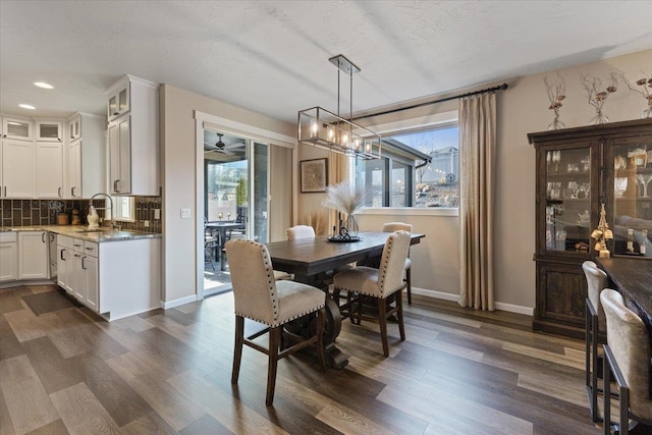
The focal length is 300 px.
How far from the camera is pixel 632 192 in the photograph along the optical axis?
8.87 ft

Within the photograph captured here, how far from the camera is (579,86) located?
3.12m

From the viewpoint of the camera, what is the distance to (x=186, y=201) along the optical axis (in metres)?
3.83

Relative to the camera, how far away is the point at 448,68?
126 inches

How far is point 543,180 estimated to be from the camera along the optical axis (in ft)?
9.84

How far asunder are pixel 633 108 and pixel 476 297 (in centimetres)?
240

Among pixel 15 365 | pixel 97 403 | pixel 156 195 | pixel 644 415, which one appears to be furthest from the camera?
pixel 156 195

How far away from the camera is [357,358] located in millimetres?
2477

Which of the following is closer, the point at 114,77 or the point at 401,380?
the point at 401,380

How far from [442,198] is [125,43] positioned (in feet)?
12.7

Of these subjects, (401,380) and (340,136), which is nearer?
(401,380)

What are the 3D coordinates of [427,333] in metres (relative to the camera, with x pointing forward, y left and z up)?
(2.94, -0.98, -1.12)

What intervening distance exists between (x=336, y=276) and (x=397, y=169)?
235 cm

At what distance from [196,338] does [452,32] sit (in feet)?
11.6

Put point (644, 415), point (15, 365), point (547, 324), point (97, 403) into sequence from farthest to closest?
point (547, 324), point (15, 365), point (97, 403), point (644, 415)

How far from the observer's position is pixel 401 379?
2.17 m

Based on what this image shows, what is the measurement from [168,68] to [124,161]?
4.01ft

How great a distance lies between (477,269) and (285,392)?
264 centimetres

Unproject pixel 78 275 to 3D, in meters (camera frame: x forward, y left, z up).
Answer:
(3.63, 2.95, -0.69)

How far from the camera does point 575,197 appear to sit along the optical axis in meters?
2.94

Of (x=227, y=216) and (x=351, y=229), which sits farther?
(x=227, y=216)

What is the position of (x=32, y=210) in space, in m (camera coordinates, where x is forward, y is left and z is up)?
(5.12, 4.96, 0.12)

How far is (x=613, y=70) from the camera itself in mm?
2963
